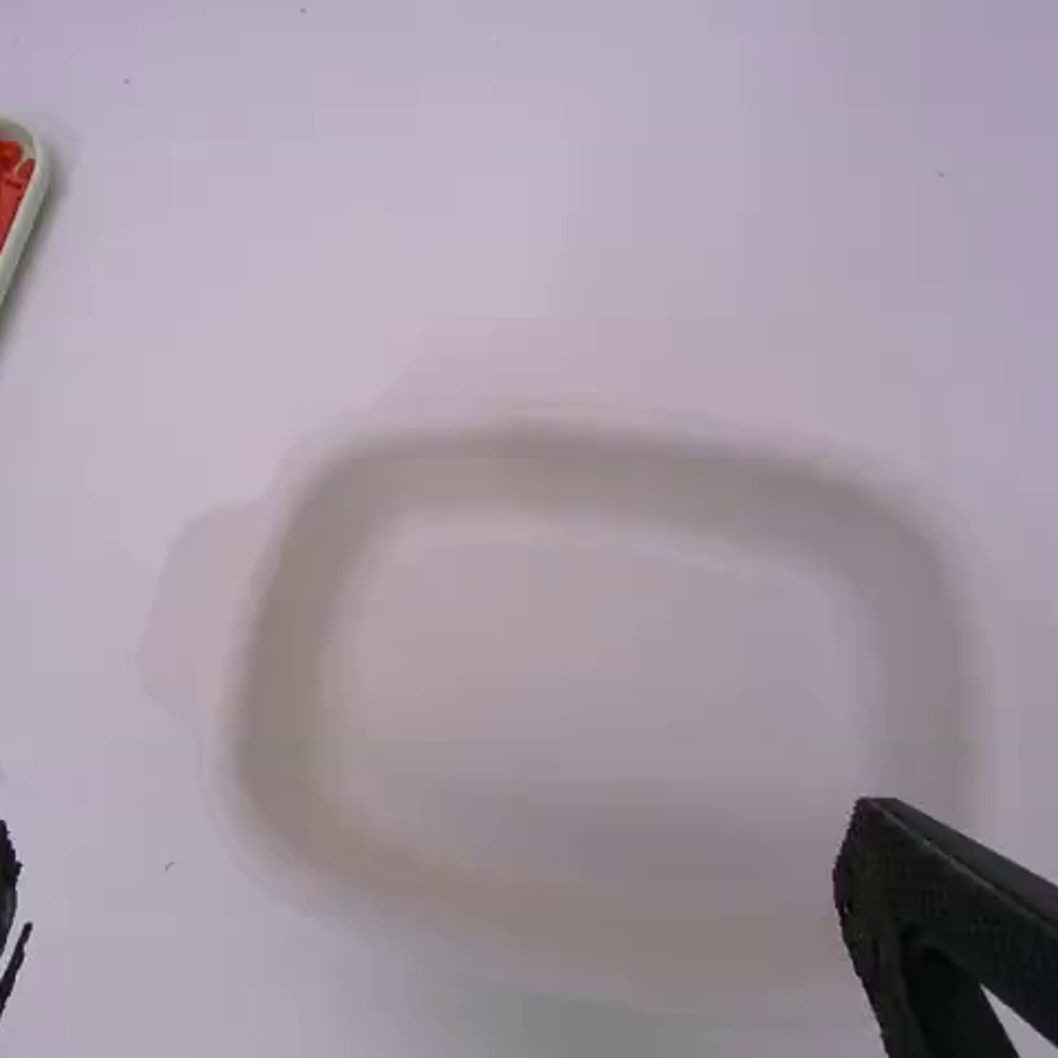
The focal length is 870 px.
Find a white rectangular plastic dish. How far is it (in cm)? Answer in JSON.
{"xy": [580, 673], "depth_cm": 25.5}
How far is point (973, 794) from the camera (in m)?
0.200
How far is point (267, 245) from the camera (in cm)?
33.5
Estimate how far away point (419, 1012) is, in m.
0.230
